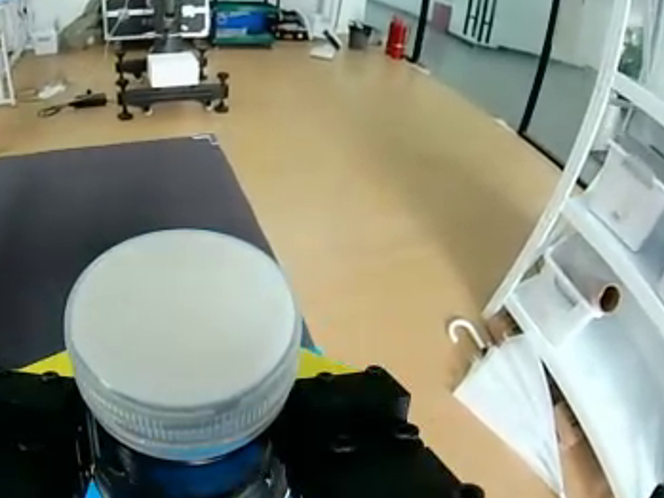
### Give a pixel on the cap, and its distance along the optical axis in feet. Format: JSON
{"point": [185, 341], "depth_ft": 0.2}

### From the camera, how far is the surface at (x=404, y=291) in feet? Format: JSON
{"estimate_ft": 5.2}

### Quick one: the surface at (x=316, y=327) or the surface at (x=286, y=57), which is farther out from the camera? Format: JSON
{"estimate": "surface at (x=286, y=57)"}

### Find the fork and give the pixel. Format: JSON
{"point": null}

